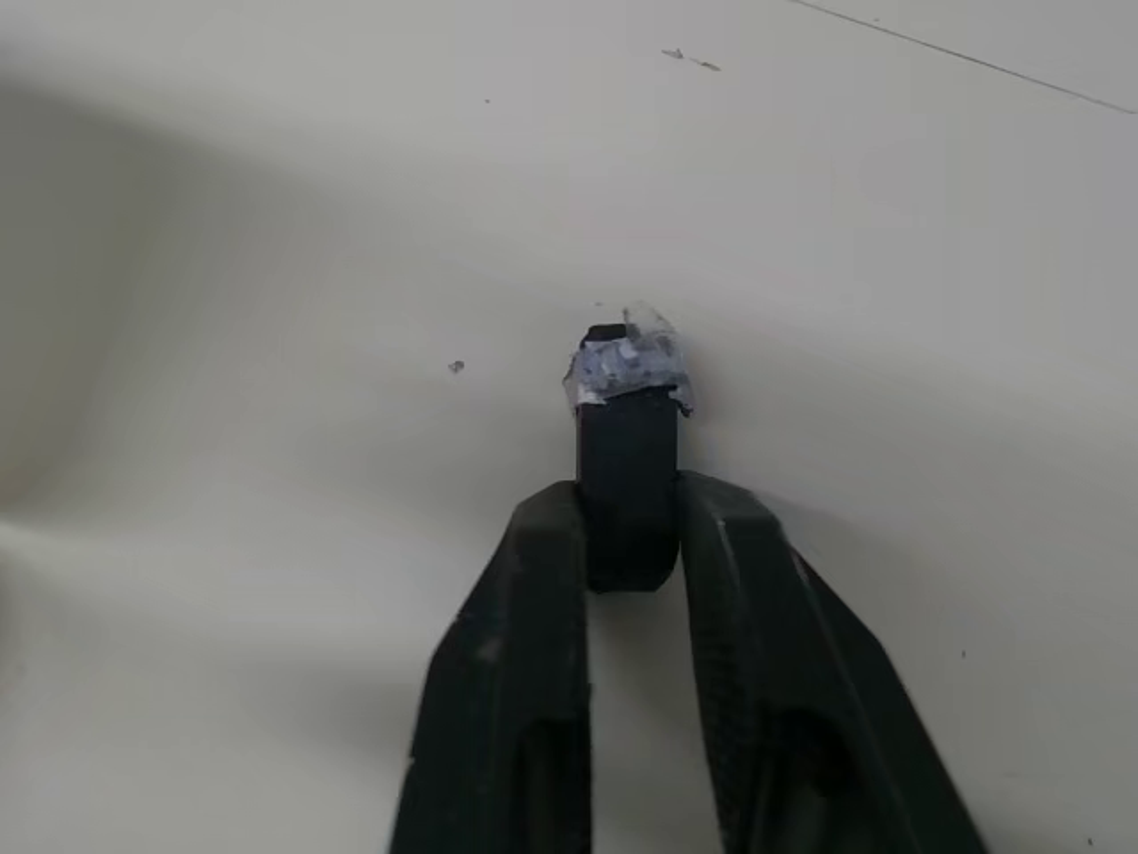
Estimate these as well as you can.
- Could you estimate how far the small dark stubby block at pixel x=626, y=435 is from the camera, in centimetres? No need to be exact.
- 9 centimetres
